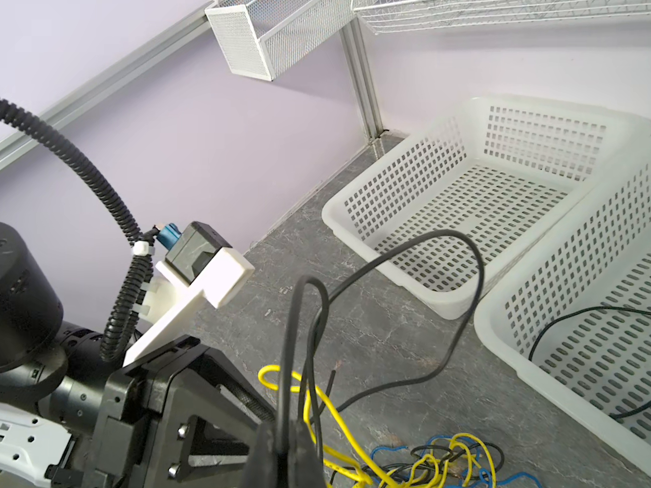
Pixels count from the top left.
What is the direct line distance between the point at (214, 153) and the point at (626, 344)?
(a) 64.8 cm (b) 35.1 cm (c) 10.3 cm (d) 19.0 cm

a

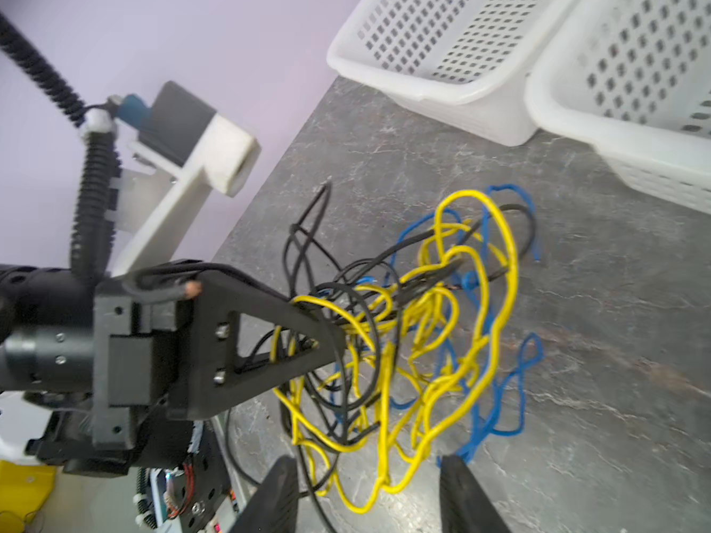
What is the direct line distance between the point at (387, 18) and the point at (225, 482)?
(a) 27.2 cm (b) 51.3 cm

b

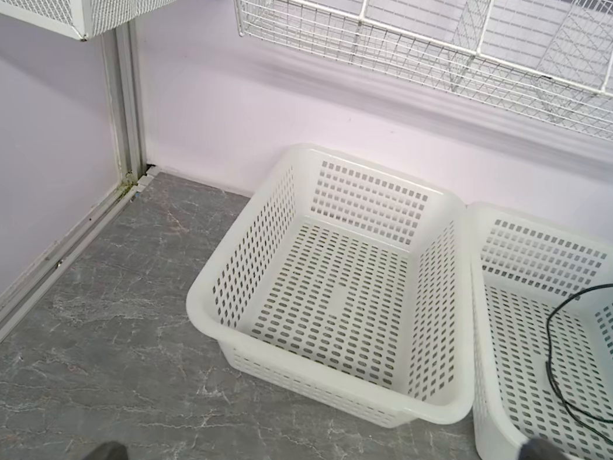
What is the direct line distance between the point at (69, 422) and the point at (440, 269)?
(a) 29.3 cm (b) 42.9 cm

b

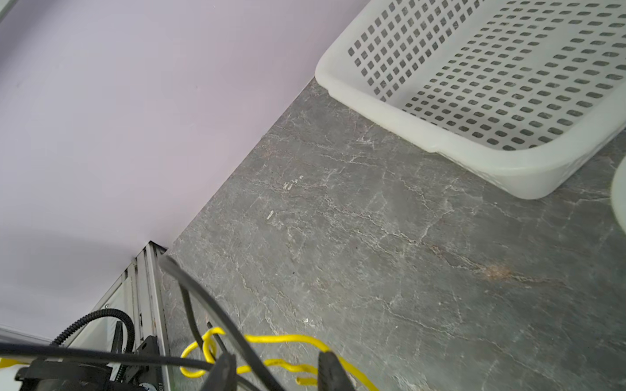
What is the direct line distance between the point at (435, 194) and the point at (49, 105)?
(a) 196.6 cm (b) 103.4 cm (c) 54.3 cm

c

